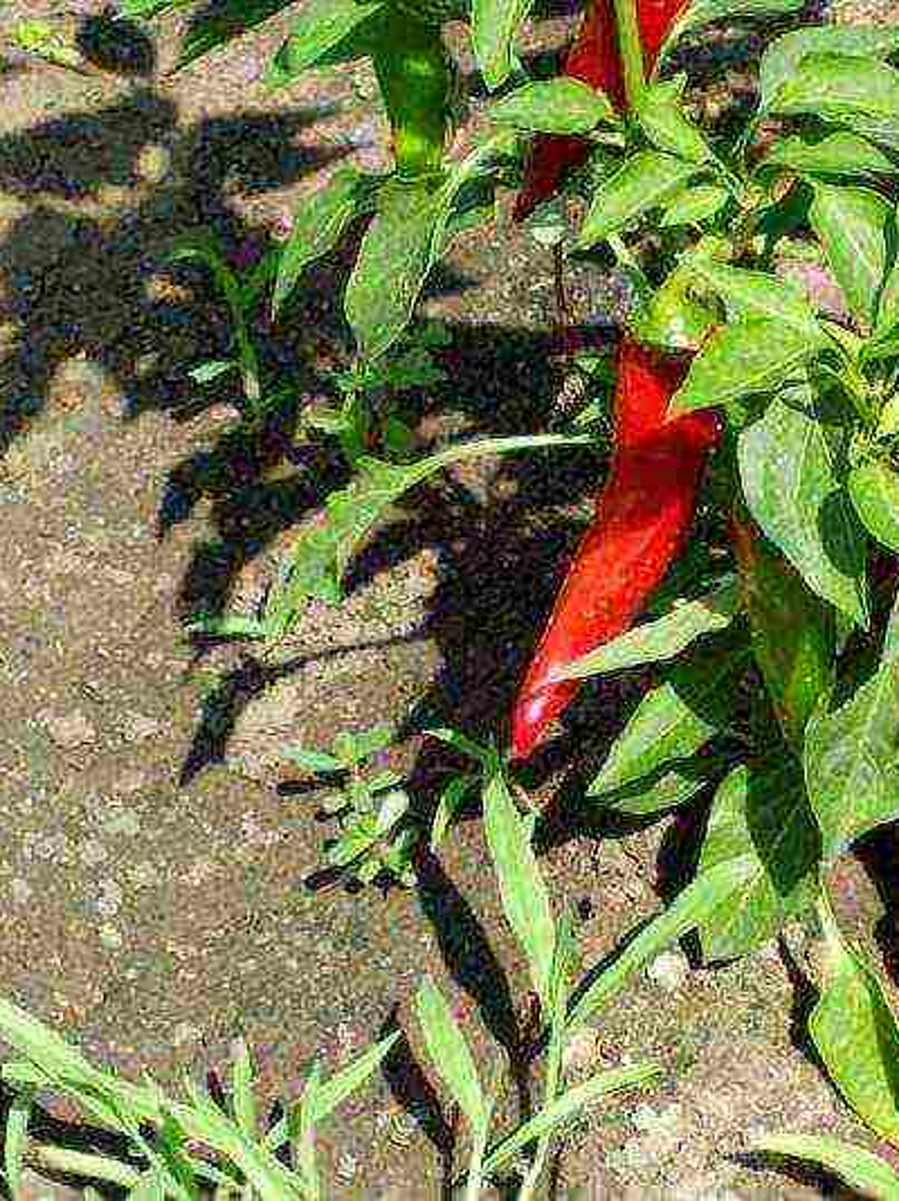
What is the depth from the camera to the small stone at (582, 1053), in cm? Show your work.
Edge pixels: (579, 1025), (579, 1076)
Real size across the view ≈ 5.8 cm
Size in pixels = 1076 - 1025 = 51 px
Focal length ≈ 1910 px
Distance from the camera = focal length · real size / size in pixels = 1910 · 5.8 / 51 = 217.2 cm
